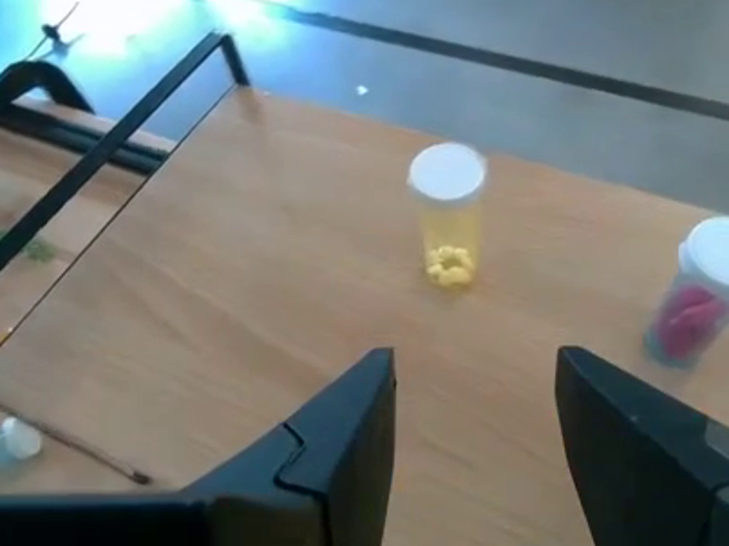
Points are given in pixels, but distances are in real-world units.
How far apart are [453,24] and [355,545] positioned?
2.186 meters

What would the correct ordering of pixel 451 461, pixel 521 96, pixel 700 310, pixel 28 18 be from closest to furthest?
pixel 700 310
pixel 451 461
pixel 521 96
pixel 28 18

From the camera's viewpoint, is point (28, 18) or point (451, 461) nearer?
point (451, 461)

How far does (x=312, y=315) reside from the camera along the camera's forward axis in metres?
0.249

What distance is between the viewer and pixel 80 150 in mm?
547

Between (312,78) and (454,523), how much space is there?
1.924 meters

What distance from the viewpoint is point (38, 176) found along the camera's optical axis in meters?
0.537

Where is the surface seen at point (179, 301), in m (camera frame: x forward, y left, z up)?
(0.263, 0.079, -0.012)

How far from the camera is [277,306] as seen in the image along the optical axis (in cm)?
25.4

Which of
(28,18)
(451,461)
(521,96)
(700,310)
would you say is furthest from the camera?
(28,18)

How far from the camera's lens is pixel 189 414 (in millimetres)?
233

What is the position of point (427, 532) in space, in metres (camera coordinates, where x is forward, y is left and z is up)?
(0.195, -0.022, -0.087)

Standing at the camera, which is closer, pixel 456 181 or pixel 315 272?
pixel 456 181

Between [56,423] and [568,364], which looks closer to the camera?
[568,364]

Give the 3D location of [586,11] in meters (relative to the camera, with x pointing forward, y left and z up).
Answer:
(1.984, -0.788, 0.925)

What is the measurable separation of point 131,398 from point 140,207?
10.1cm

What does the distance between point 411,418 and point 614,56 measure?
1.956 meters

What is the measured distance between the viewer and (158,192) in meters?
0.301

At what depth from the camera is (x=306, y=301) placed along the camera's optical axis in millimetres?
254

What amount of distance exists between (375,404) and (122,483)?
348 mm

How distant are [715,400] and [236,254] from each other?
207 millimetres

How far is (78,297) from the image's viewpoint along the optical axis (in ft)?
0.893

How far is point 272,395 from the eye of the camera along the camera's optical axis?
232 mm
